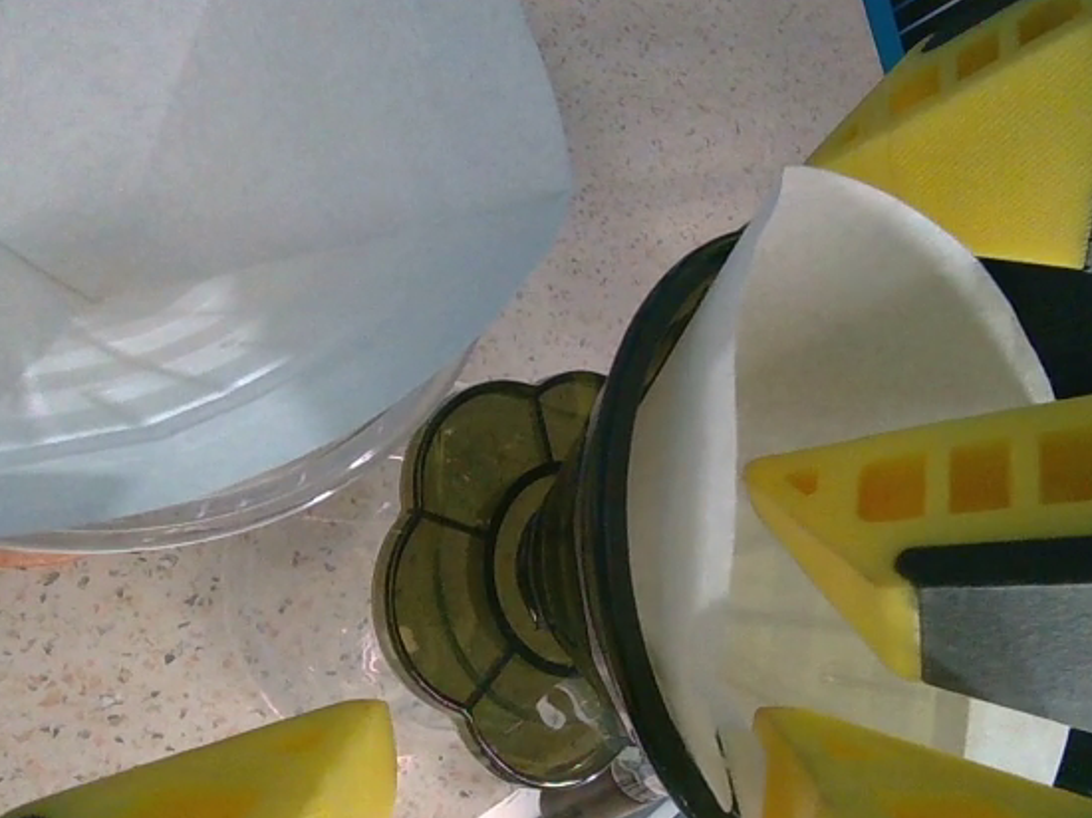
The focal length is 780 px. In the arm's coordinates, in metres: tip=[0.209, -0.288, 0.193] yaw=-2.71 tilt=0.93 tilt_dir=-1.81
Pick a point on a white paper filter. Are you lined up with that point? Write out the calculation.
White paper filter: pixel (227, 215)
Spot straight below the gripper: (190, 669)
Offset right in the image ≈ -0.032 m, after correcting for the viewing angle (in raw pixels, the point is right of the landing spot)
Offset up in the image ≈ 0.083 m
Image right, in the arm's axes = (cos(yaw), sin(yaw)) = (cos(-2.71), sin(-2.71)) = (-0.908, -0.418)
Image up, in the arm's axes = (-sin(yaw), cos(yaw)) = (0.418, -0.908)
Move = offset right × image right + offset up × image up = -0.032 × (-0.908, -0.418) + 0.083 × (0.418, -0.908) = (0.064, -0.062) m
Goal = tip + move = (0.209, -0.288) + (0.064, -0.062) = (0.273, -0.350) m
Distance to move = √(0.064² + (-0.062)²) = 0.089 m
Lined up (within 0.02 m)? 0.089 ≥ 0.02, so no
